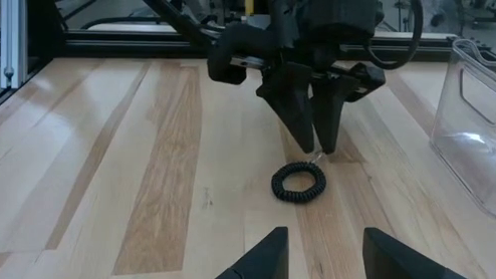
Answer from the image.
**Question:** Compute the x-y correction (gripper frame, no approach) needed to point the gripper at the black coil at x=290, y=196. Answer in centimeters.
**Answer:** Go 1.7 centimeters left and 5.2 centimeters down.

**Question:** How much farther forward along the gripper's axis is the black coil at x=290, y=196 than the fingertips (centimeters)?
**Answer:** Approx. 16.2 centimeters.

